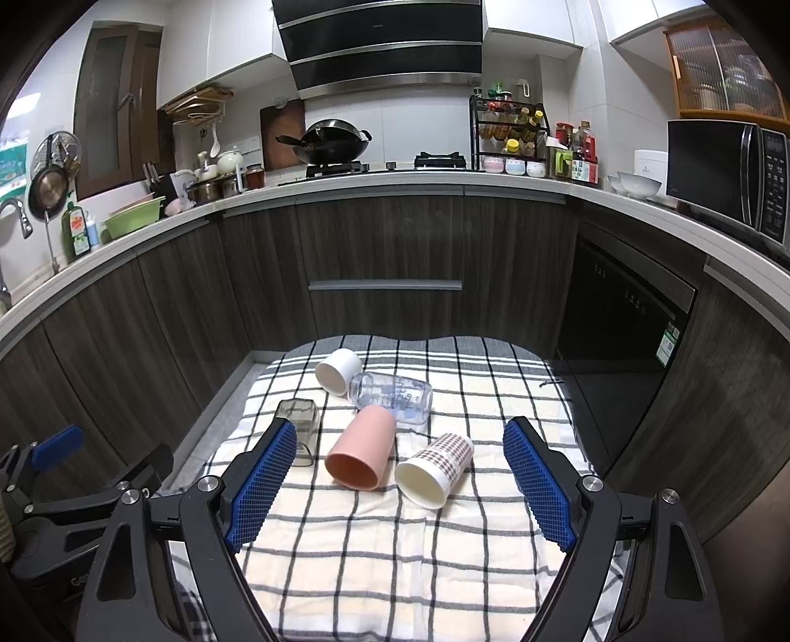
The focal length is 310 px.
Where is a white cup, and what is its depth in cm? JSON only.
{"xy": [338, 371], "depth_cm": 50.2}
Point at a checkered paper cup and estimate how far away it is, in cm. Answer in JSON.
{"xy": [435, 469], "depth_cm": 32.2}
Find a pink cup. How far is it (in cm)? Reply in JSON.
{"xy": [363, 452], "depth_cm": 34.9}
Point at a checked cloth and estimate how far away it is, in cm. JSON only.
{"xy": [371, 543], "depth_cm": 30.2}
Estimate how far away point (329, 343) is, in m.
0.69
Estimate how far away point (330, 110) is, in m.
1.24
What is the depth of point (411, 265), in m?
1.09
